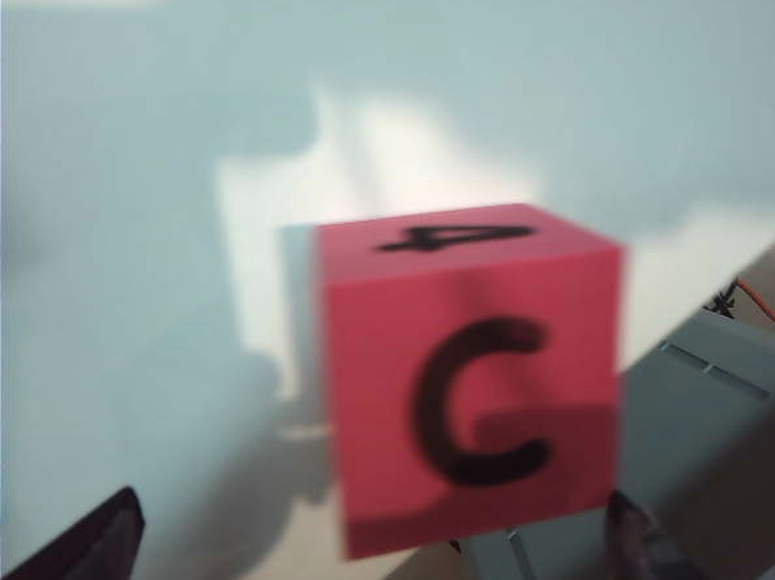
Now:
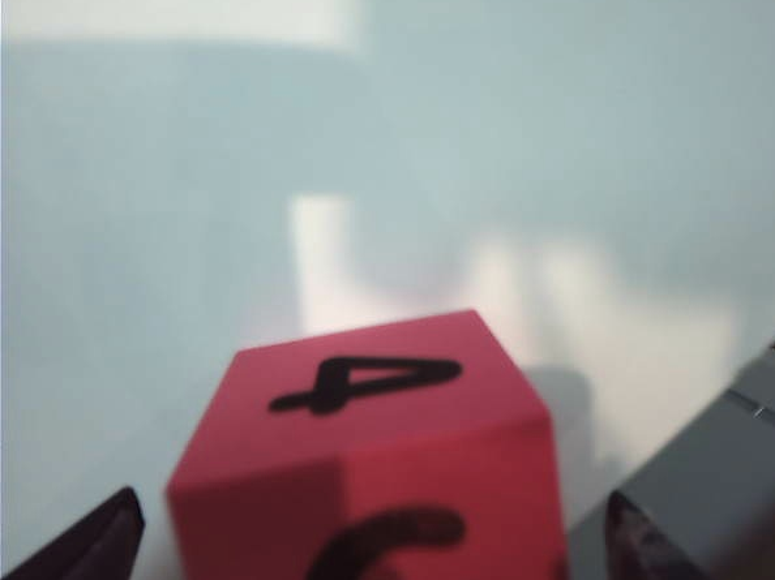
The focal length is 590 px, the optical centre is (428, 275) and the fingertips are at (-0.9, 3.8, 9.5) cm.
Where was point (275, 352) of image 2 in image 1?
[357, 225]
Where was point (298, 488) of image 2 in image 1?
[424, 291]
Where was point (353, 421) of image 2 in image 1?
[457, 253]
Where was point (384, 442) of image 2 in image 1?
[492, 262]
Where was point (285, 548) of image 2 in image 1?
[408, 340]
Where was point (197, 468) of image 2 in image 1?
[340, 276]
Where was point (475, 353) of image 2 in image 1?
[540, 223]
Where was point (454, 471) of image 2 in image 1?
[546, 287]
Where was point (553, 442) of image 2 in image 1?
[620, 271]
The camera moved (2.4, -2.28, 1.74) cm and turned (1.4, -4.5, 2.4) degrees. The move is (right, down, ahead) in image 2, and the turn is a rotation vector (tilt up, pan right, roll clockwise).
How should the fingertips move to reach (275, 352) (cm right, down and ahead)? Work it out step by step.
In image 1: (357, 225)
Lens distortion: small
Corrected for the turn = (357, 225) rotated by (-1.4, 4.5, -2.4) degrees = (402, 242)
Parallax in x = 402 - 275 = 127 px
Pixels from centre = 402 - 428 = -26 px
Depth = (focal length * move right - pixels from centre * move ahead) / parallax = (590 * 2.4 - (-26) * 1.74) / 127 = (1416 - (-45.24)) / 127 = 1461.24 / 127 = 11.5 cm
Right of the camera = (x - centre x) * depth / focal length = (275 - 428) * 11.5 / 590 = -3.0 cm
Down from the camera = (y - centre y) * depth / focal length = (352 - 275) * 11.5 / 590 = 1.5 cm
From the fingertips = (right, down, depth) - fingertips = (-3.0, 1.5, 11.5) - (-0.9, 3.8, 9.5) = (-2.1, -2.3, 2.0) cm
If I closed now, would that point be between the fingertips? no
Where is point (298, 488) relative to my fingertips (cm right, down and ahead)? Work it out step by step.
In image 1: (424, 291)
Lens distortion: small
Corrected for the turn = (424, 291) rotated by (-1.4, 4.5, -2.4) degrees = (471, 305)
Parallax in y = 305 - 488 = -183 px
Pixels from centre = 305 - 275 = 30 px
Depth = (focal length * move down - pixels from centre * move ahead) / parallax = (590 * (-2.28) - 30 * 1.74) / (-183) = (-1345.2 - 52.2) / (-183) = -1397.4 / (-183) = 7.6 cm
Right of the camera = (x - centre x) * depth / focal length = (298 - 428) * 7.6 / 590 = -1.7 cm
Down from the camera = (y - centre y) * depth / focal length = (488 - 275) * 7.6 / 590 = 2.7 cm
From the fingertips = (right, down, depth) - fingertips = (-1.7, 2.7, 7.6) - (-0.9, 3.8, 9.5) = (-0.8, -1.1, -1.9) cm
If I closed now, would that point be between the fingertips? maybe
